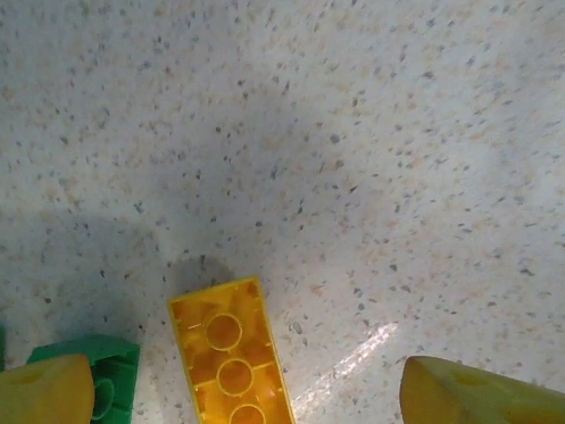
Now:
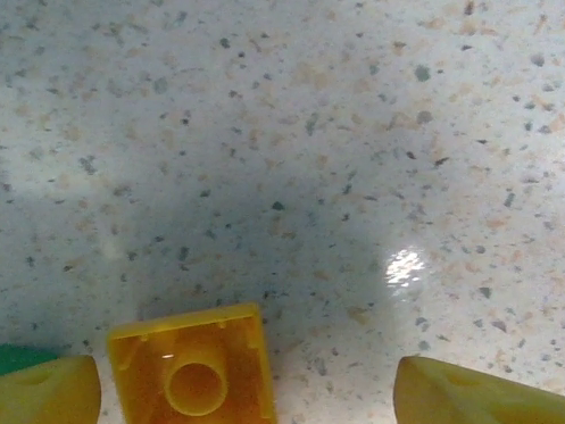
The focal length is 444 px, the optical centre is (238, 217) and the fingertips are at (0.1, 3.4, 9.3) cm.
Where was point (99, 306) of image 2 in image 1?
[149, 300]
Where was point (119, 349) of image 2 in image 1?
[175, 309]
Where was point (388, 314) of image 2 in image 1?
[335, 287]
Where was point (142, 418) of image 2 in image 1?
[192, 357]
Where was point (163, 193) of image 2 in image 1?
[187, 222]
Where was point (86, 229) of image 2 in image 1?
[139, 248]
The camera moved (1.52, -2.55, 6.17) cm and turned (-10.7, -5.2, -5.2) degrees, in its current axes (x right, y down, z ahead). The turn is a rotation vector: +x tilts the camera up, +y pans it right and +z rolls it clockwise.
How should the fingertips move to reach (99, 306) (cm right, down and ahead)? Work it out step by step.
Same point in image 1: (149, 300)
Lens distortion: small
Corrected for the turn = (149, 300) rotated by (10.7, 5.2, 5.2) degrees = (188, 209)
Disparity in y = 209 - 306 = -97 px
Pixels from centre = 209 - 217 = -8 px
Depth = (focal length * move down - pixels from centre * move ahead) / disparity = (444 * (-2.55) - (-8) * 6.17) / (-97) = (-1132.2 - (-49.36)) / (-97) = -1082.84 / (-97) = 11.2 cm
Right of the camera = (x - centre x) * depth / focal length = (99 - 238) * 11.2 / 444 = -3.5 cm
Down from the camera = (y - centre y) * depth / focal length = (306 - 217) * 11.2 / 444 = 2.2 cm
Offset = (right, down, depth) - fingertips = (-3.5, 2.2, 11.2) - (0.1, 3.4, 9.3) = (-3.6, -1.2, 1.9) cm
Between the fingers? no
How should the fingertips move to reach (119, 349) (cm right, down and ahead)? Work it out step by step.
Same point in image 1: (175, 309)
Lens distortion: small
Corrected for the turn = (175, 309) rotated by (10.7, 5.2, 5.2) degrees = (212, 220)
Disparity in y = 220 - 349 = -129 px
Pixels from centre = 220 - 217 = 3 px
Depth = (focal length * move down - pixels from centre * move ahead) / disparity = (444 * (-2.55) - 3 * 6.17) / (-129) = (-1132.2 - 18.51) / (-129) = -1150.71 / (-129) = 8.9 cm
Right of the camera = (x - centre x) * depth / focal length = (119 - 238) * 8.9 / 444 = -2.4 cm
Down from the camera = (y - centre y) * depth / focal length = (349 - 217) * 8.9 / 444 = 2.6 cm
Offset = (right, down, depth) - fingertips = (-2.4, 2.6, 8.9) - (0.1, 3.4, 9.3) = (-2.5, -0.8, -0.4) cm
Between the fingers? maybe
